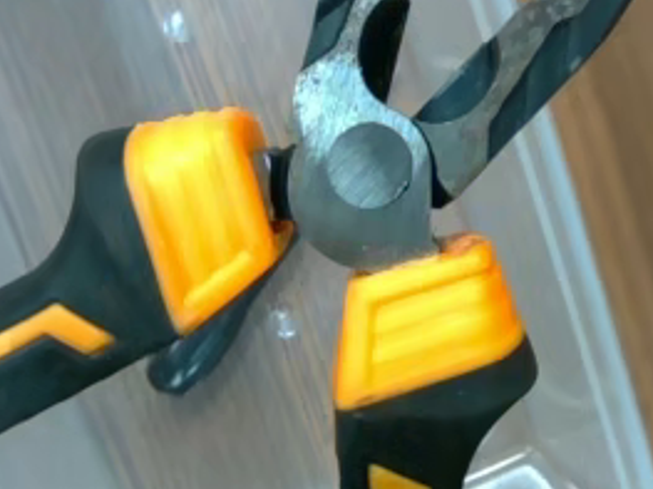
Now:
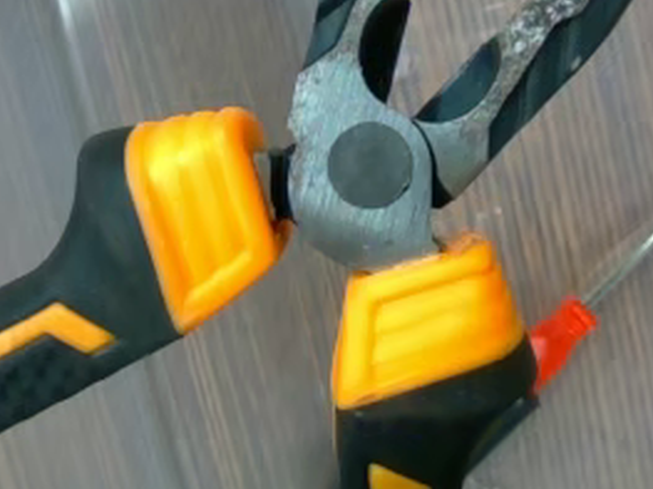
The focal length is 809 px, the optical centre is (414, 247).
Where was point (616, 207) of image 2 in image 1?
hidden
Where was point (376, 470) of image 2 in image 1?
on the gripper
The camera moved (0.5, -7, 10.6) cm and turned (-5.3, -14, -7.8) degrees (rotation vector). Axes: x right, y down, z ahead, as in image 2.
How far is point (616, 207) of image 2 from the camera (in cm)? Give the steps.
Same point in image 1: hidden, so can't triangulate
Estimated depth ≈ 19.3 cm
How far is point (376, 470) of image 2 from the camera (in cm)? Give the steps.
Same point in image 1: it moves with the camera, so can't triangulate
Estimated depth ≈ 8.0 cm
